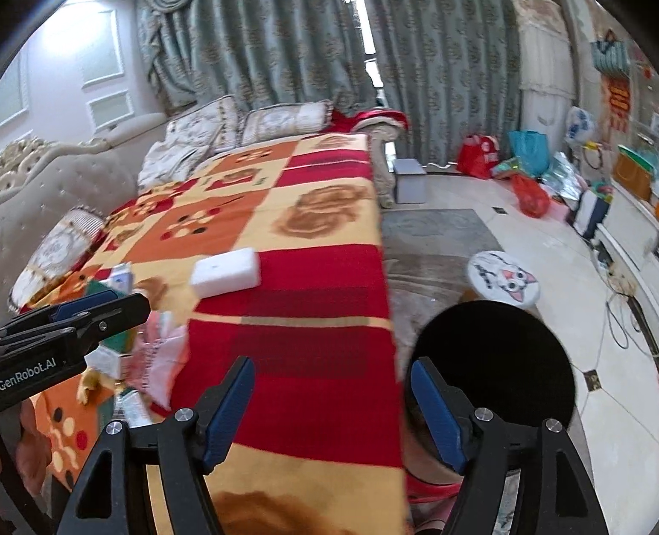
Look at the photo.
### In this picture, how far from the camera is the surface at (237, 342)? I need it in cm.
Roughly 26.1 cm

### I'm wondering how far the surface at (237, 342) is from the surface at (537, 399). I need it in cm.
Roughly 36.7 cm

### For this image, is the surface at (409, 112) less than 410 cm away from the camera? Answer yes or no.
Yes

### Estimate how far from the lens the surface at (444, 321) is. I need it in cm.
Roughly 27.1 cm

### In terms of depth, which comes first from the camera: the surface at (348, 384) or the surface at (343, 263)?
The surface at (348, 384)

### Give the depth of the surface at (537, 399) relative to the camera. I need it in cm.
Roughly 21.6 cm

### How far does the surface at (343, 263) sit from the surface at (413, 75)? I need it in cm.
Roughly 197.1 cm

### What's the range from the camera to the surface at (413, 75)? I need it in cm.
Roughly 151.9 cm

